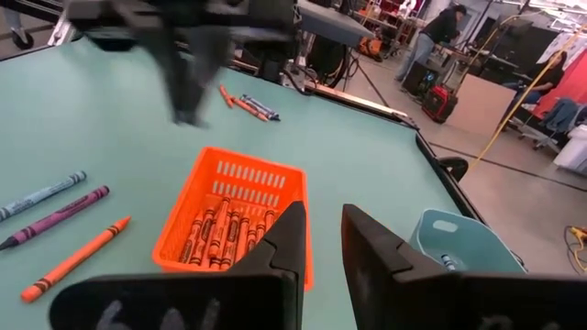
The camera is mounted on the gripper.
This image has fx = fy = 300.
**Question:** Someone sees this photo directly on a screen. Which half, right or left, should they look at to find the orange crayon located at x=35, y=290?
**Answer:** Left

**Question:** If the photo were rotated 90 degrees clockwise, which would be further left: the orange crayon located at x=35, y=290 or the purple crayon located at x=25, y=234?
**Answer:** The orange crayon

